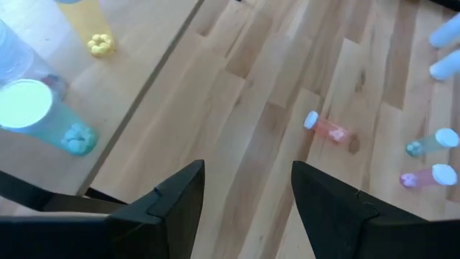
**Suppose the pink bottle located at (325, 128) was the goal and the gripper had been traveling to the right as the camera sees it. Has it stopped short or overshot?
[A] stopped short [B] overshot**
A

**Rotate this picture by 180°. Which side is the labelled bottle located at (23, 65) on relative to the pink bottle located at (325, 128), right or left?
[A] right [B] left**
A

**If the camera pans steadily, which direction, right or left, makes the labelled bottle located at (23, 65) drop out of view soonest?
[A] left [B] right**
B

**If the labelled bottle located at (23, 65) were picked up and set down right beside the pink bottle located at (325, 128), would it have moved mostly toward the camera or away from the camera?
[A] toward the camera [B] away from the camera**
B

